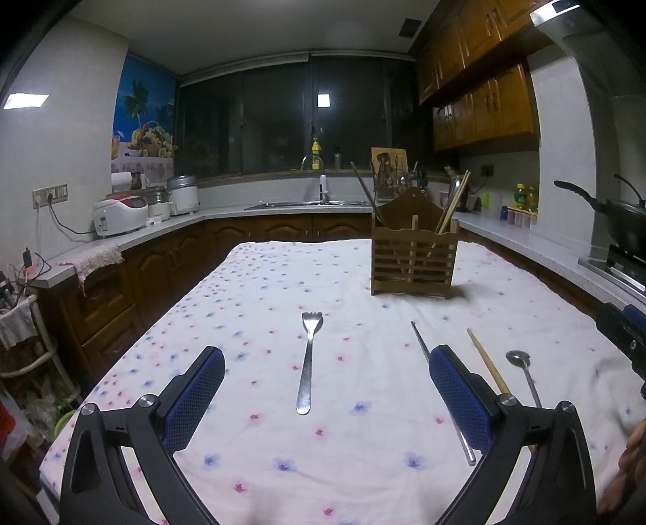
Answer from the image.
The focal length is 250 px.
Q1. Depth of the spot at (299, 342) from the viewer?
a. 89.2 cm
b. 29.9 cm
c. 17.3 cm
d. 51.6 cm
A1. b

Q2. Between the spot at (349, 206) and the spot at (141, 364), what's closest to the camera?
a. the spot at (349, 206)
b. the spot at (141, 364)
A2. b

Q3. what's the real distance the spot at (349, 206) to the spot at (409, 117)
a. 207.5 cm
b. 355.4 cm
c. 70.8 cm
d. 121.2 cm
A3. d

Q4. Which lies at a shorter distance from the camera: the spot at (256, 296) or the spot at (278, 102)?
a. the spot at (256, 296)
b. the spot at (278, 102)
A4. a

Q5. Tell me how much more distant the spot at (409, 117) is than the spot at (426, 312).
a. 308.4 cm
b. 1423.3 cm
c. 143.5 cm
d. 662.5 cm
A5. c

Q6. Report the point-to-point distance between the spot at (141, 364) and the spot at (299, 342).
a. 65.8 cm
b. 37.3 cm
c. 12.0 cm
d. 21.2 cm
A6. d

